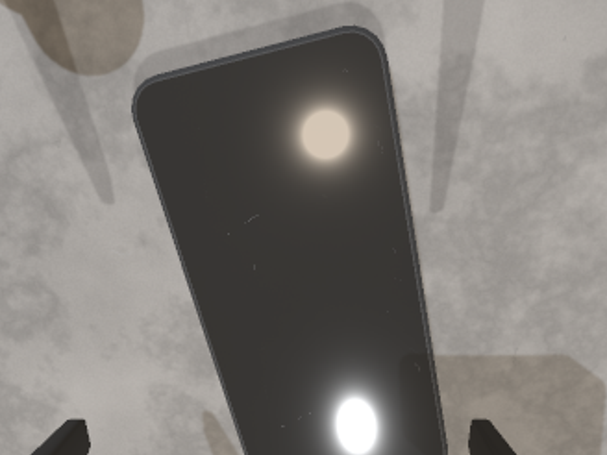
> Compute the depth of the phone @ column 300, row 256 in camera coordinates. (Unit: centimeters) Roughly is fine.
around 14 cm
> Camera distance of the spot at column 261, row 368? (Unit: centimeters) Roughly is fine.
around 15 cm
> What distance separates the spot at column 260, row 37 from the camera? (Unit: centimeters) Roughly is fine.
around 13 cm
> What's the z-distance of the spot at column 400, row 350 from the camera? (Unit: centimeters) Roughly is fine.
around 14 cm
> Checking: how far is the spot at column 291, row 446 from my camera right now? (Unit: centimeters) Roughly is fine.
around 16 cm
> For this image, determine the depth of the spot at column 422, row 433. (Unit: centimeters) Roughly is fine.
around 15 cm
> If you measured straight from the phone @ column 300, row 256 to the spot at column 260, row 37 with a ruler, what would you get? (Unit: centimeters) Roughly is fine.
around 7 cm
> The spot at column 559, row 261 is how far from the camera? (Unit: centimeters) Roughly is fine.
around 14 cm
